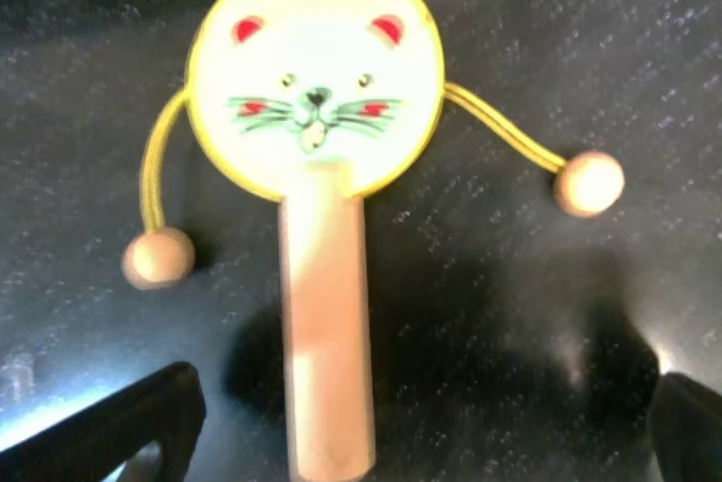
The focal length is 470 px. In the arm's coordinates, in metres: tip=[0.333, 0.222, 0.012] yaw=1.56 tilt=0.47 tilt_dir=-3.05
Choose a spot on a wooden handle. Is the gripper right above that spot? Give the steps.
Wooden handle: at (325, 357)
Going straight down, the gripper lands at: (428, 371)
Gap right in the picture: about -0.016 m
Gap up in the picture: about 0.010 m
Picture right, in the arm's axes = (cos(yaw), sin(yaw)) = (cos(1.56), sin(1.56)) = (0.011, 1.000)
Picture up, in the arm's axes = (-sin(yaw), cos(yaw)) = (-1.000, 0.011)
Move = gap right * picture right + gap up * picture up = -0.016 * (0.011, 1.000) + 0.010 * (-1.000, 0.011) = (-0.010, -0.016) m
Target = tip + move = (0.333, 0.222) + (-0.010, -0.016) = (0.323, 0.206) m
Distance to move = sqrt((-0.010)^2 + (-0.016)^2) = 0.019 m
Lined up (within 0.02 m)? 0.019 < 0.02, so yes
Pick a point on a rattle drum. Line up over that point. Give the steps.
Rattle drum: at (314, 98)
Going straight down, the gripper lands at: (428, 371)
Gap right in the picture: about -0.020 m
Gap up in the picture: about 0.053 m
Picture right, in the arm's axes = (cos(yaw), sin(yaw)) = (cos(1.56), sin(1.56)) = (0.011, 1.000)
Picture up, in the arm's axes = (-sin(yaw), cos(yaw)) = (-1.000, 0.011)
Move = gap right * picture right + gap up * picture up = -0.020 * (0.011, 1.000) + 0.053 * (-1.000, 0.011) = (-0.053, -0.019) m
Target = tip + move = (0.333, 0.222) + (-0.053, -0.019) = (0.280, 0.203) m
Distance to move = sqrt((-0.053)^2 + (-0.019)^2) = 0.056 m
Lined up before the move (within 0.02 m)? 0.056 >= 0.02, so no
